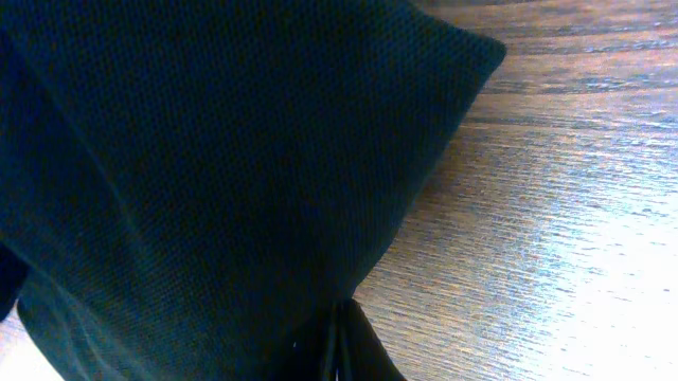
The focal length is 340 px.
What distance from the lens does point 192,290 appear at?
9.1 centimetres

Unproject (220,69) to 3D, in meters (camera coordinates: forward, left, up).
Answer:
(0.072, 0.024, 0.025)

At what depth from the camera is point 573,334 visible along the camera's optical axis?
0.086m

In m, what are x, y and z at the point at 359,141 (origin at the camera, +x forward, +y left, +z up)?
(0.074, -0.005, 0.010)

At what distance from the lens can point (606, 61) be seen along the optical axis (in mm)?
67

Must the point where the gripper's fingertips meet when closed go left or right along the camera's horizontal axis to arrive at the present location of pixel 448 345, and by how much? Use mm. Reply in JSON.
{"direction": "right", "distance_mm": 34}

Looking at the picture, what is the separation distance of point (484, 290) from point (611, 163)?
0.043m

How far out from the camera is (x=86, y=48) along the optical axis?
0.071 m

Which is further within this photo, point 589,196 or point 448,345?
point 448,345

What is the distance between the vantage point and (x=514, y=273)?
0.288ft

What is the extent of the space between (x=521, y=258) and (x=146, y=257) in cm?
9.4

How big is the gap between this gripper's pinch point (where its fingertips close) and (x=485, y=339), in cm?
4.3

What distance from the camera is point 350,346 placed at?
6.5cm

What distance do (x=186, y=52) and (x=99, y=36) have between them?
0.018m

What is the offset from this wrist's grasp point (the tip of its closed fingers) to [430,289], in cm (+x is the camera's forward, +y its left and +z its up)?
(0.4, -2.8, 0.6)

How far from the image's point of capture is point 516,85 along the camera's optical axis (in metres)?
0.075

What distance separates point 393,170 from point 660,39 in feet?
0.179

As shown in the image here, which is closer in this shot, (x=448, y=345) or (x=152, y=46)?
(x=152, y=46)

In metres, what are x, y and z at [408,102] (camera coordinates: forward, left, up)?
(0.069, -0.015, 0.018)

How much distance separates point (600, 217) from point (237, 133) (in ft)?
0.273

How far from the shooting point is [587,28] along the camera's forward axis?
67mm

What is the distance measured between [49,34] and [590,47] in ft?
0.361

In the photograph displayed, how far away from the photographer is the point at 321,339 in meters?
0.068
